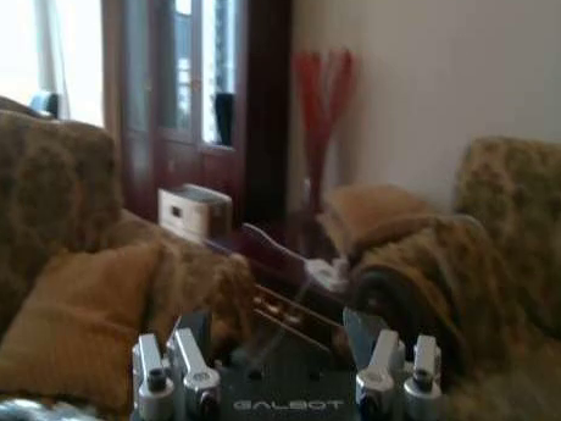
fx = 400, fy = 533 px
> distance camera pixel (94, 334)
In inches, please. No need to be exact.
Maybe 43 inches.
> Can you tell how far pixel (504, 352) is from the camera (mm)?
Looks like 1305 millimetres.
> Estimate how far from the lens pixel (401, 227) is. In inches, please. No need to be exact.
Roughly 69 inches from the viewpoint.
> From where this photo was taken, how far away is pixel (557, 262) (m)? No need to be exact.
Looks like 1.50 metres.
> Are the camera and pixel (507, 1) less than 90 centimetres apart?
no
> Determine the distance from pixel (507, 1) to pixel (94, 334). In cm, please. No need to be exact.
About 197 centimetres apart.
